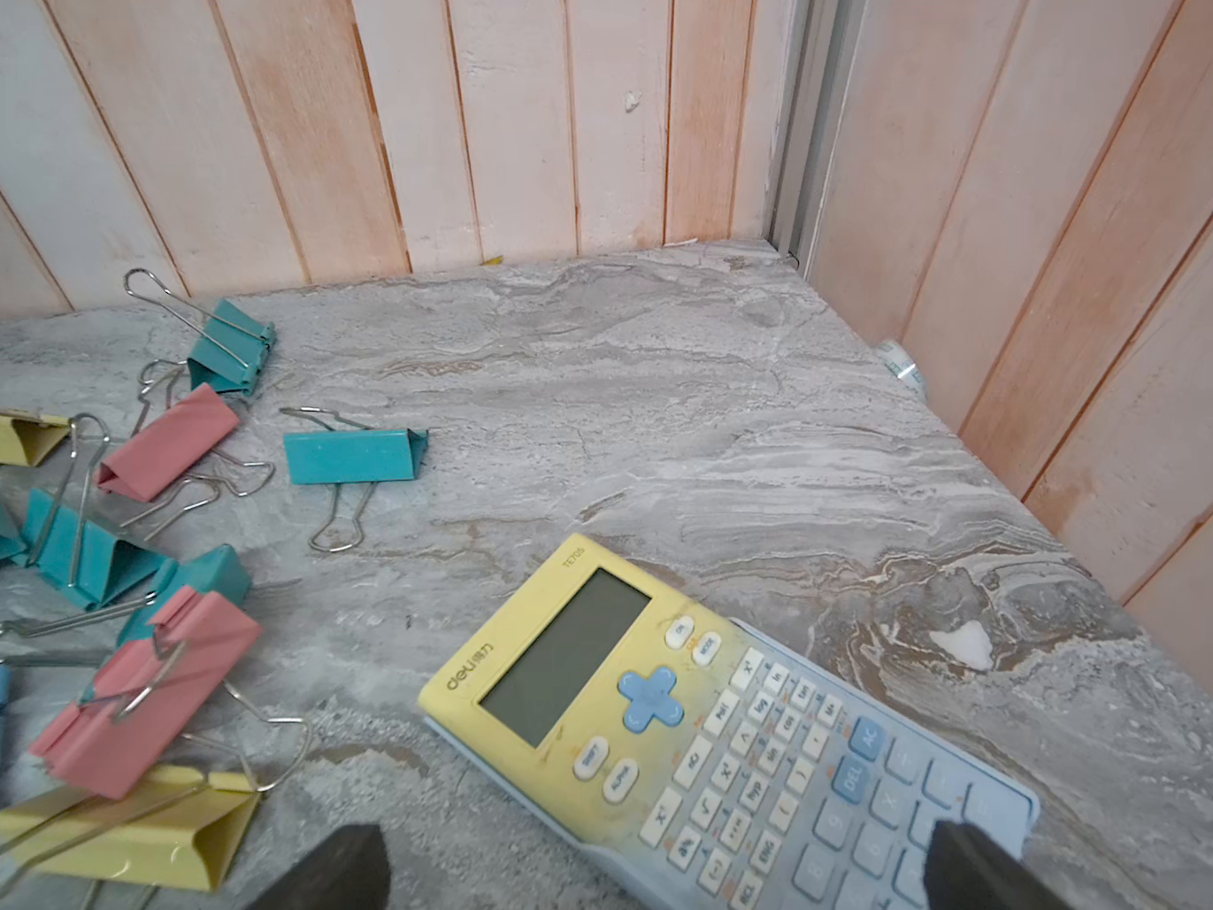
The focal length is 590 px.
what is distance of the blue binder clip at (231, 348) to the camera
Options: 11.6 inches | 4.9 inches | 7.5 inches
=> 11.6 inches
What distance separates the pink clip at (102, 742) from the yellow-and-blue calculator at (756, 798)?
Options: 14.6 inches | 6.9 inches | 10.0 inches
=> 6.9 inches
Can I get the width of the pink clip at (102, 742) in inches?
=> 1.2 inches
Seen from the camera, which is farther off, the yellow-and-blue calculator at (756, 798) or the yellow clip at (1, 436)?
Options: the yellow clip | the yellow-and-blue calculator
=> the yellow clip
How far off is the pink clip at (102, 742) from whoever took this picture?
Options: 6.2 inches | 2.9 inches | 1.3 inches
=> 6.2 inches
